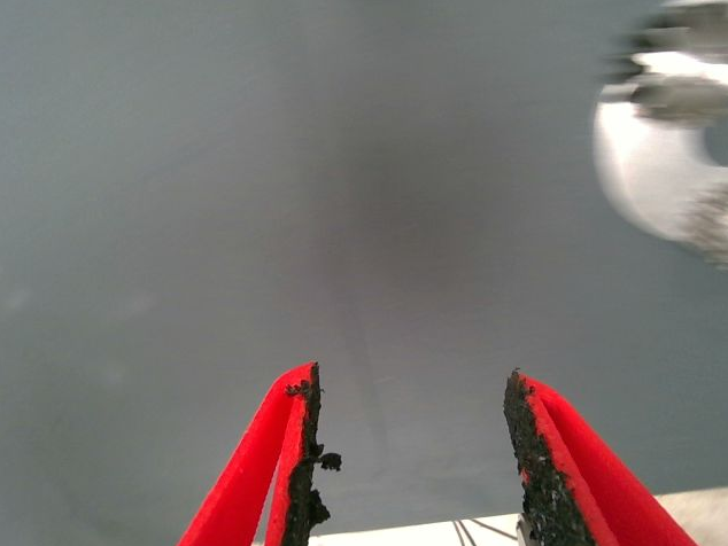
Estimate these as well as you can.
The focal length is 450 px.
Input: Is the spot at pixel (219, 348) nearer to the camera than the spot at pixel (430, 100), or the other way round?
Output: The spot at pixel (430, 100)
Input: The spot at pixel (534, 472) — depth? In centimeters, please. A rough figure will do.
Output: 8cm
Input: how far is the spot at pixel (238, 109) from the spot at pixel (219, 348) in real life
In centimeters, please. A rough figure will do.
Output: 15cm
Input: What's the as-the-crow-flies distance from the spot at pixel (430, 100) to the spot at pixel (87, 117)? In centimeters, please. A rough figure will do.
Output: 18cm
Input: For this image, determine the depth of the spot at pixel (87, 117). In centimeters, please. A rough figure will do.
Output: 24cm
